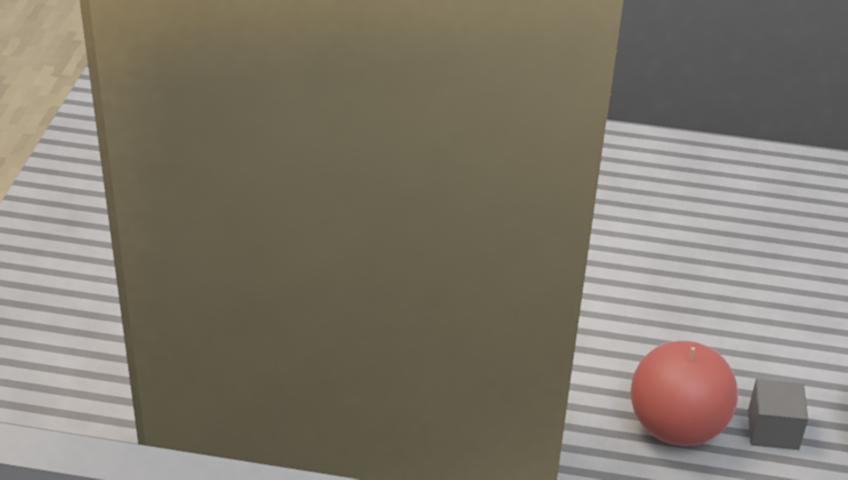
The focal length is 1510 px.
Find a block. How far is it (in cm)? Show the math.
Pixel: (777, 414)
Endpoints: (774, 447), (781, 381)
Span in pixels = √((781 - 774)² + (447 - 381)²) = 66 px
True span ≈ 5.2 cm
Depth = focal length · true span / span in pixels = 1510 · 5.2 / 66 = 119.0 cm
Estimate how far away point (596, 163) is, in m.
0.759
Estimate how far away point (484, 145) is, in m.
0.739
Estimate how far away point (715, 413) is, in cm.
113.8
